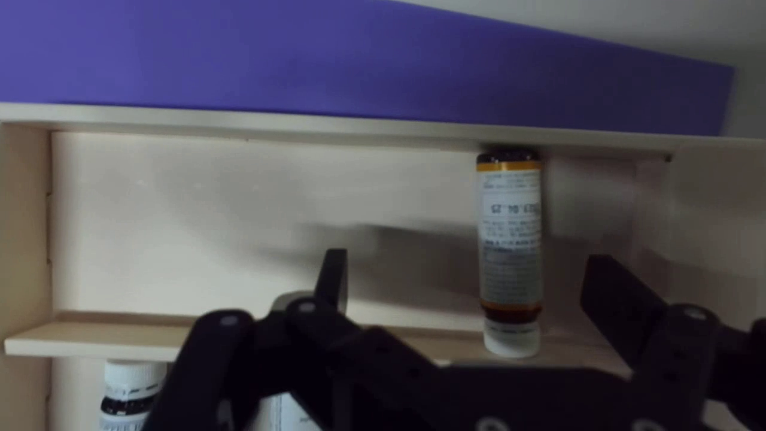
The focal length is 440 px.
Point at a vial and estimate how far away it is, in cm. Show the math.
Pixel: (509, 168)
Endpoints: (508, 149), (509, 357)
Size in pixels = √((509 − 508)² + (357 − 149)²) = 208 px
Physical size ≈ 8.1 cm
Distance = focal length × physical size ÷ size in pixels = 440 × 8.1 ÷ 208 = 17.1 cm
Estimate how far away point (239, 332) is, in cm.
10.3
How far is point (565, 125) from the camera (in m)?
0.183
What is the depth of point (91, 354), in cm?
16.0
